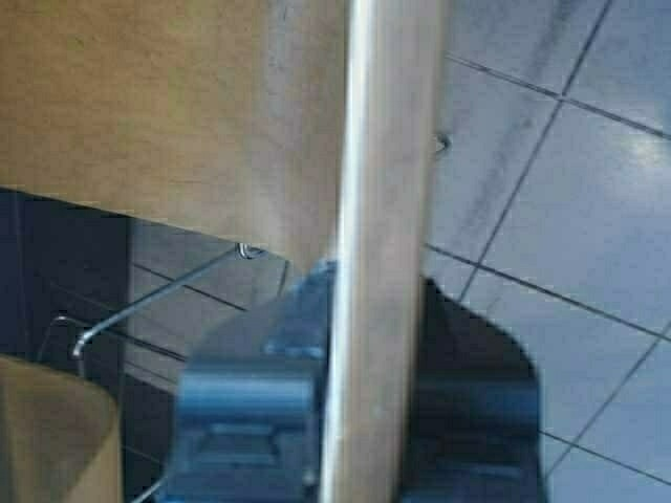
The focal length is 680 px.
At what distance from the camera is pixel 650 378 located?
1043mm

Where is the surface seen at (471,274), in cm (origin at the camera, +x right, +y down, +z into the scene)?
(15.7, 5.8, 99.9)

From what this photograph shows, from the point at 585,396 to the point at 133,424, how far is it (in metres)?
0.883

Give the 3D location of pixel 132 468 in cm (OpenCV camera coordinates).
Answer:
(-49.8, 50.6, 145.3)

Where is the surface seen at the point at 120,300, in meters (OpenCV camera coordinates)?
(-0.424, 0.115, 1.175)

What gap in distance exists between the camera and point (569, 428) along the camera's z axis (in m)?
1.139

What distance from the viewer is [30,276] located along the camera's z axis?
1.171 meters

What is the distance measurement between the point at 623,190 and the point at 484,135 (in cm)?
19.3

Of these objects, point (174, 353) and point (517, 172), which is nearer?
point (517, 172)

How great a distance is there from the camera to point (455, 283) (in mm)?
1016

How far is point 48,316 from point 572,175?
94.8 centimetres

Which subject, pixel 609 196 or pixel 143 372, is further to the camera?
pixel 143 372

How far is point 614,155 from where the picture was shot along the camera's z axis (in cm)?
84.9

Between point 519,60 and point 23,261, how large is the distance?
877 mm

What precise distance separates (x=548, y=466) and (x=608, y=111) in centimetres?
69.3

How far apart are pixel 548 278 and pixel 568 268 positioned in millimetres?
32

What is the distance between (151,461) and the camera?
1428mm

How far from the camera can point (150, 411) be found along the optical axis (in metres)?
1.344

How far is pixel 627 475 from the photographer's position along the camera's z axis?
117.5cm

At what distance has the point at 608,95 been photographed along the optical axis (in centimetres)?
81.0

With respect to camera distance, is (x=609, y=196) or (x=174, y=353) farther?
(x=174, y=353)
